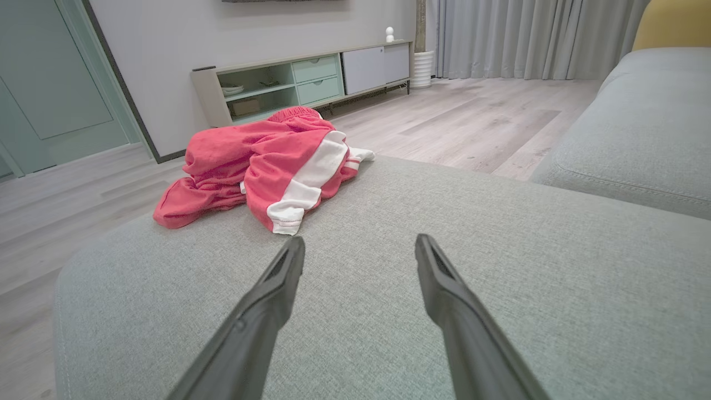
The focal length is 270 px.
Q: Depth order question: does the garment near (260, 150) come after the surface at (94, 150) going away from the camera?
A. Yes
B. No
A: B.
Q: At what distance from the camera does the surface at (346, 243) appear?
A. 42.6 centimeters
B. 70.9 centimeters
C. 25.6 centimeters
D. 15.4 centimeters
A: C.
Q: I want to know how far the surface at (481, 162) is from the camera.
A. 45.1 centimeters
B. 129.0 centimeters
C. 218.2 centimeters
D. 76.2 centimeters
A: B.
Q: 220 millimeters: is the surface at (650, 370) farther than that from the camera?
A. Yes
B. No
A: B.
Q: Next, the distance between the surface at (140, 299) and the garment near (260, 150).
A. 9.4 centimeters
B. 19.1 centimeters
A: B.
